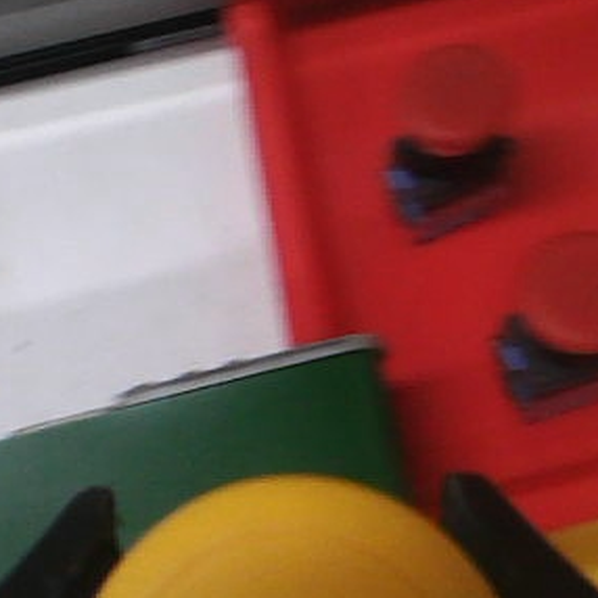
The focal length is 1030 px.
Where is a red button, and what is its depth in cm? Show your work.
Pixel: (586, 279)
Edges: (584, 233), (584, 352)
Size in pixels = 352 - 233 = 119 px
Physical size ≈ 3.6 cm
Depth = focal length · physical size / size in pixels = 1030 · 3.6 / 119 = 31.2 cm
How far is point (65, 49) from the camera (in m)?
0.443
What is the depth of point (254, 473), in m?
0.291
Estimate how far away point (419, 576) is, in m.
0.083
